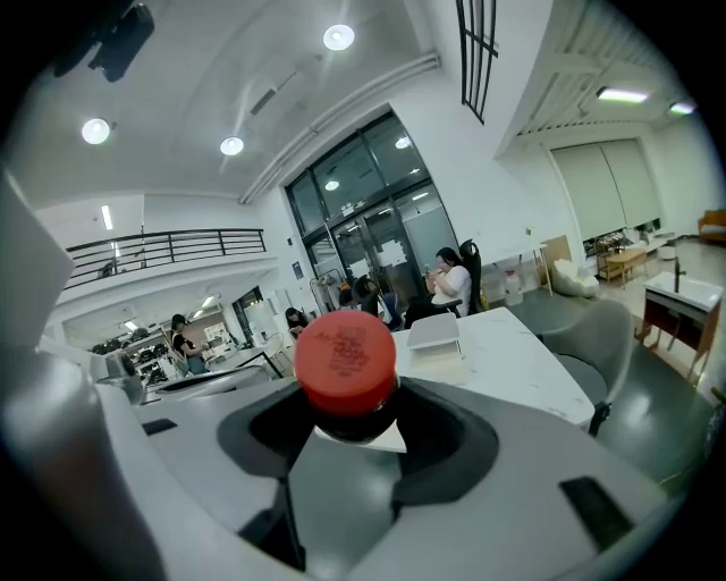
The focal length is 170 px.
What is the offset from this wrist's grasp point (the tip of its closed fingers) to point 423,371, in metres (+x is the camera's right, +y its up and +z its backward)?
(0.210, -0.190, -0.391)

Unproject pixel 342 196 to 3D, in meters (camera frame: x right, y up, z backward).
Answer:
(-0.407, 2.296, -3.690)

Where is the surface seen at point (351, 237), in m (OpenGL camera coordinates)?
(-0.188, 1.294, -3.772)

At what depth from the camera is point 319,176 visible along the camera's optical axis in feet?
12.481

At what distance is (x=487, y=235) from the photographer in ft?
7.953

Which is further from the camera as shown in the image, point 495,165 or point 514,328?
point 495,165

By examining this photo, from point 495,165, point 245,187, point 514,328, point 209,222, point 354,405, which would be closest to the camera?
point 354,405

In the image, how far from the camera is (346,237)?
3.826 metres

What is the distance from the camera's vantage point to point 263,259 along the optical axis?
4227 millimetres

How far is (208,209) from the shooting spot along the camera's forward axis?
3257 millimetres

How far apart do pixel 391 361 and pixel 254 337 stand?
268.57 inches

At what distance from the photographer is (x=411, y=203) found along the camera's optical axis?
3.088 meters

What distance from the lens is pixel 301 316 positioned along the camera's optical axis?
91.33 inches

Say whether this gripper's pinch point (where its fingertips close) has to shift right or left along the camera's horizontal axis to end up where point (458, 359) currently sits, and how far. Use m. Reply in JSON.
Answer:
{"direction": "right", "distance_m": 0.321}

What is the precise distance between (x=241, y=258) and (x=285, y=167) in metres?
2.607

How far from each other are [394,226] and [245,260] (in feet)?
11.750

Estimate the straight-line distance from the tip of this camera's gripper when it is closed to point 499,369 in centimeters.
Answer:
50.4

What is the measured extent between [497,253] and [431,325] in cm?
280.2

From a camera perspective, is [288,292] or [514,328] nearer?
[514,328]

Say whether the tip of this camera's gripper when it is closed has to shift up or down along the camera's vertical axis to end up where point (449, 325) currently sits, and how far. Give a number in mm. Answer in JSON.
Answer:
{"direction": "down", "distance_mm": 63}

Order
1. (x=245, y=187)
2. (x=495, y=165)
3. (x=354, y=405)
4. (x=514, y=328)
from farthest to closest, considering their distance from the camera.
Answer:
1. (x=245, y=187)
2. (x=495, y=165)
3. (x=514, y=328)
4. (x=354, y=405)

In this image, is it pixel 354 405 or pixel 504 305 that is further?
pixel 504 305

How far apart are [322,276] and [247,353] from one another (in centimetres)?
245.3

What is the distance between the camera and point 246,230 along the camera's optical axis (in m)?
4.093

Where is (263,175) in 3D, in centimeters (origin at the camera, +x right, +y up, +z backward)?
(-243.6, 304.9, -352.2)

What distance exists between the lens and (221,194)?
3.509 m

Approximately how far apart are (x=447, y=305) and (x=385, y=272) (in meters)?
2.403
